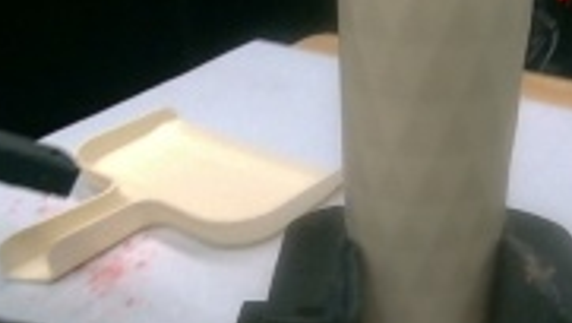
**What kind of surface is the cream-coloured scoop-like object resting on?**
A flat white tabletop or board

**I want to know how far the spot at (453, 118) is from the camera.**
Approx. 0.080 m

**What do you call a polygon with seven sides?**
A heptagon

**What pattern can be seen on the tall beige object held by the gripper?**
Faceted triangles or diamonds

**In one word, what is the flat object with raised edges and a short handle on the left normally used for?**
Sweeping

